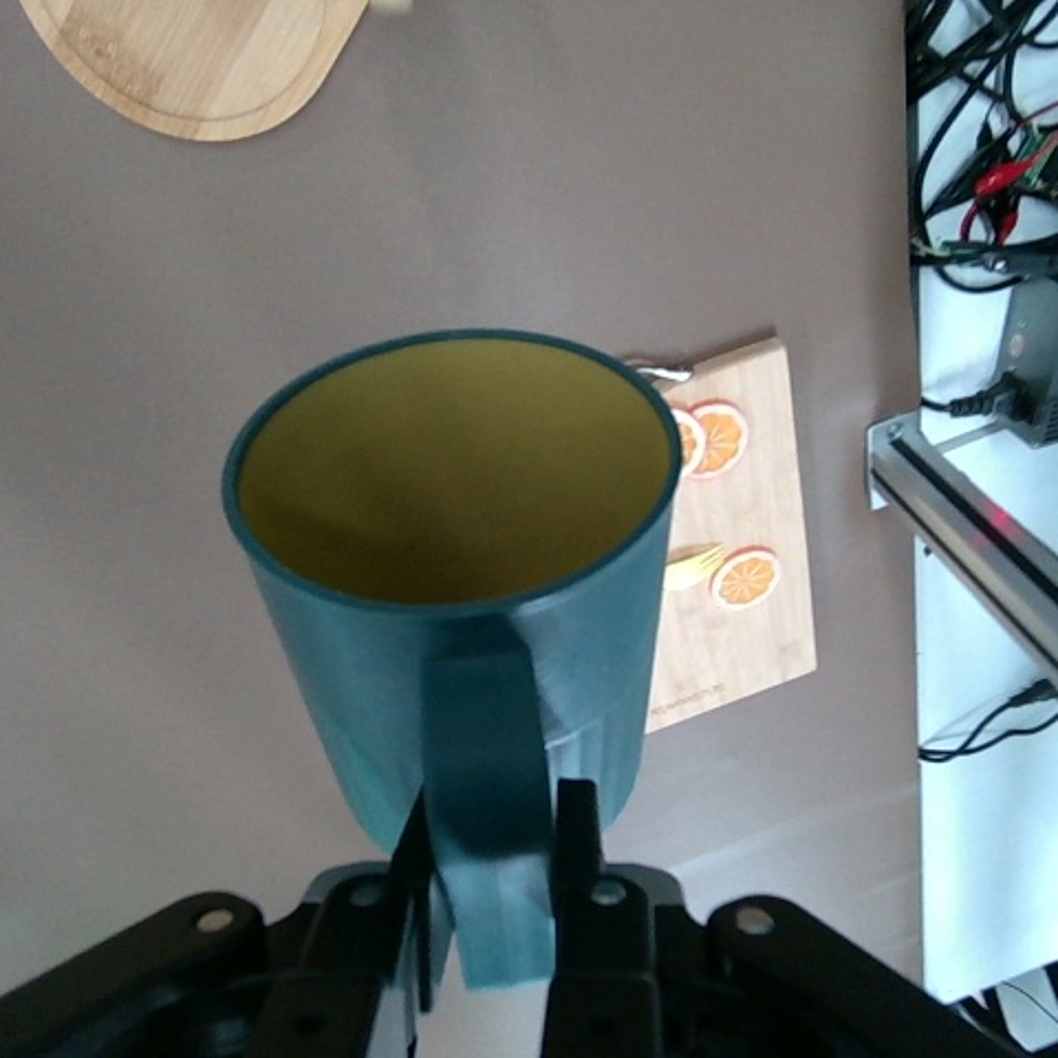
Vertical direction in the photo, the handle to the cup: up.
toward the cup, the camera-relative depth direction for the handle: farther
